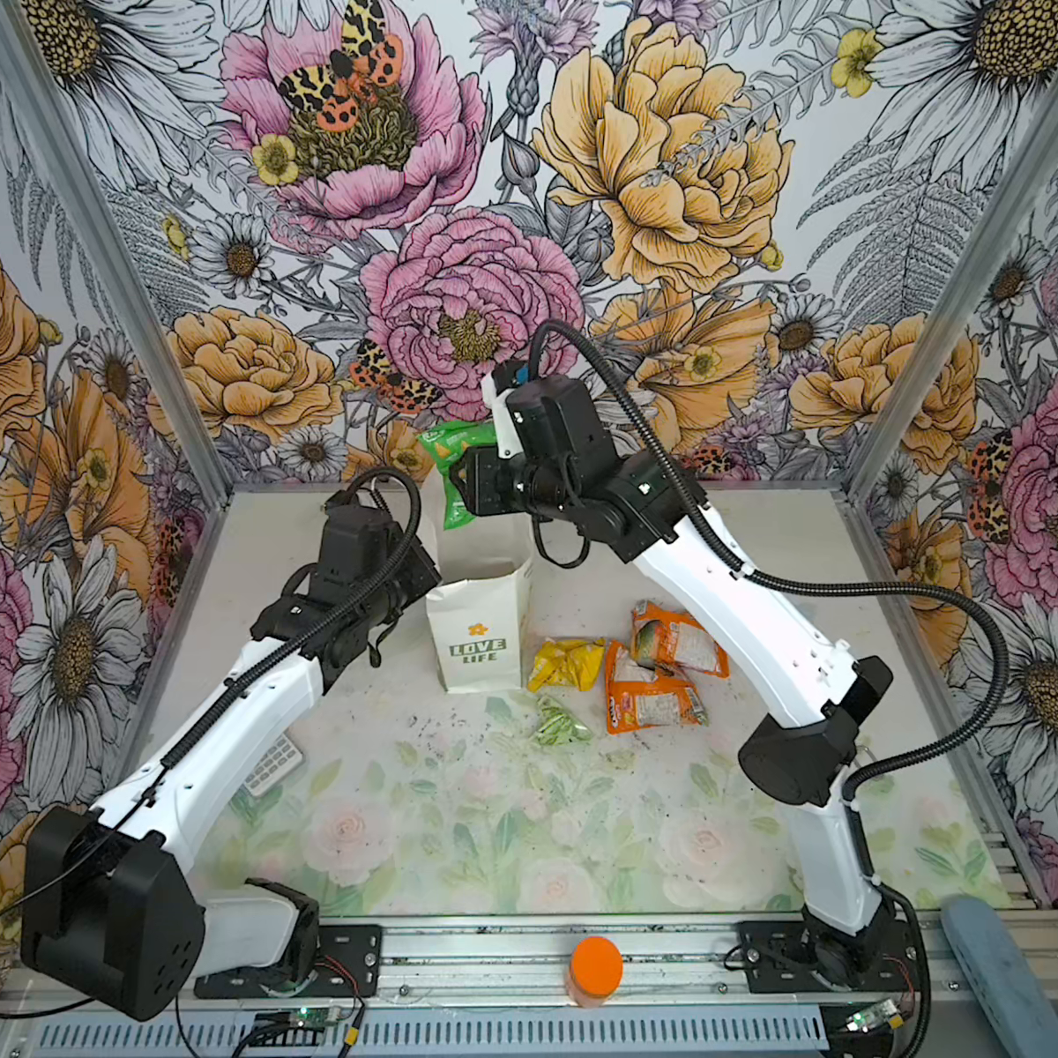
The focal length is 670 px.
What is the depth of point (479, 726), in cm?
93.8
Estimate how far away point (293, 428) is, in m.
1.182
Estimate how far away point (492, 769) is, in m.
0.903
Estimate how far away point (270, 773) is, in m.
0.884
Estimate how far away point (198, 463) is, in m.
1.205
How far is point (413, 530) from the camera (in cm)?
61.8
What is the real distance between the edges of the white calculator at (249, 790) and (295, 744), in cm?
7.9
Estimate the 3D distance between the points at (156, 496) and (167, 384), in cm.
17.9
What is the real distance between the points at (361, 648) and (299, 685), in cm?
8.9
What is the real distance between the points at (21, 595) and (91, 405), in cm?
27.9
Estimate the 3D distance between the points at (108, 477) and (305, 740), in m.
0.463
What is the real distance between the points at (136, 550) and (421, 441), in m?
0.575
